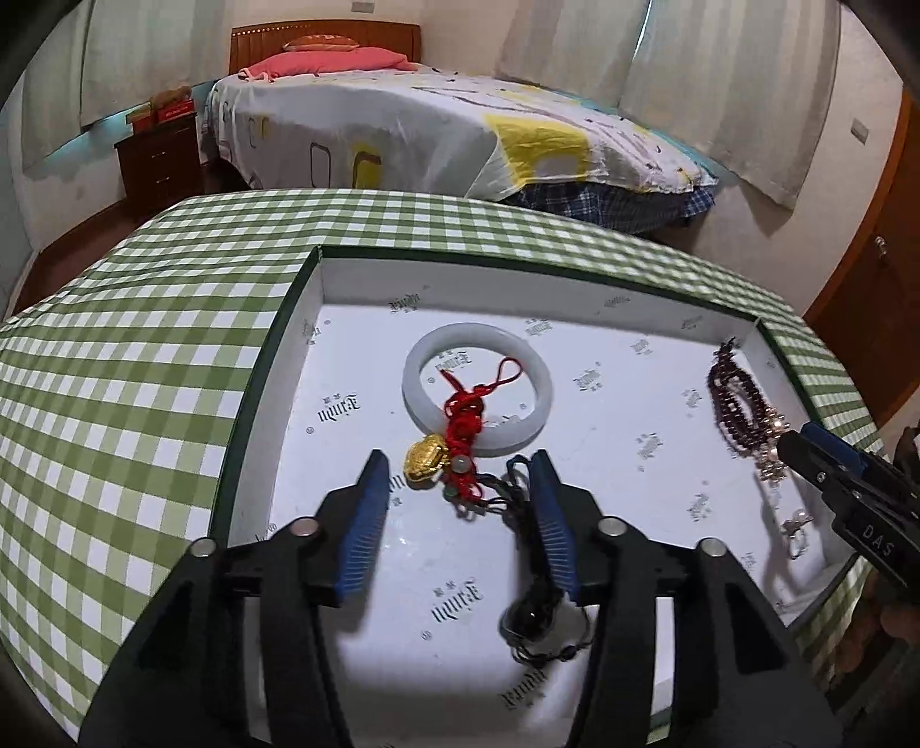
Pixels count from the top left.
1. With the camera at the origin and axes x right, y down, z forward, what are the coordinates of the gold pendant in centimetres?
(-1.2, 3.2, 12.9)
